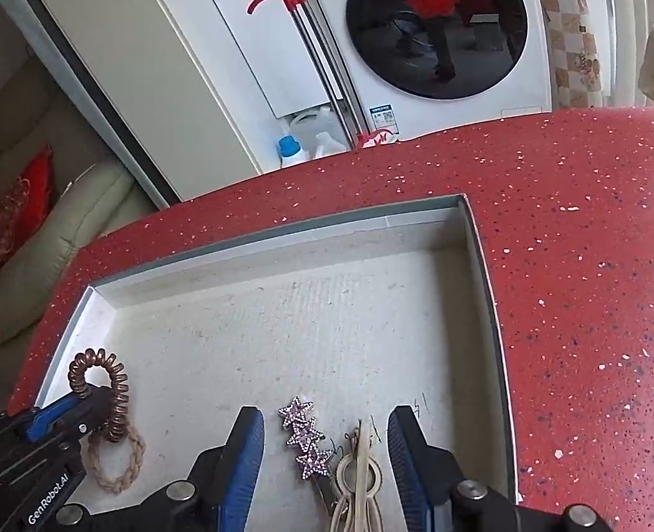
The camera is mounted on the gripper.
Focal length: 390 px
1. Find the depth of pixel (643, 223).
~17.5 centimeters
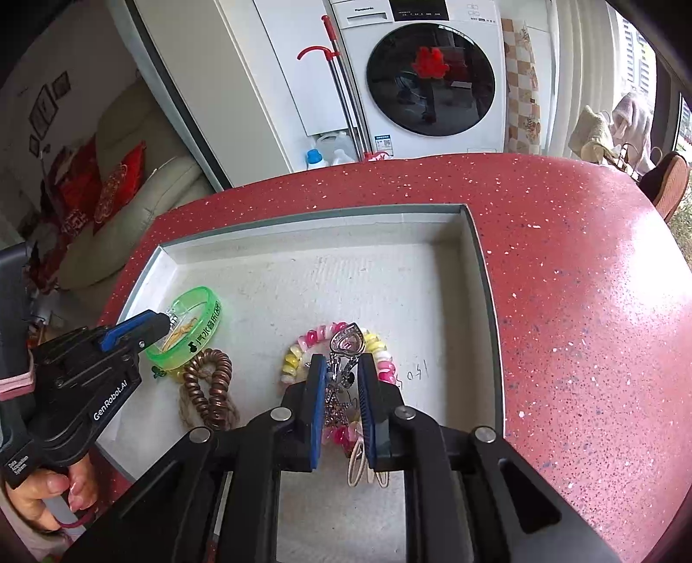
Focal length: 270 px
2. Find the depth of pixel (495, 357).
~10.0 centimeters
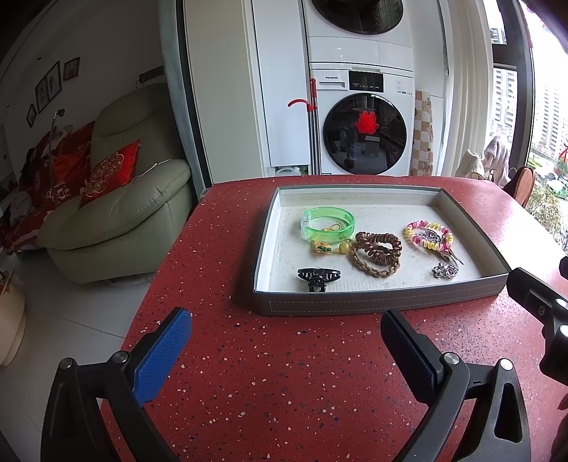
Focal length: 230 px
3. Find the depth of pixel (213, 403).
~13.6 centimeters
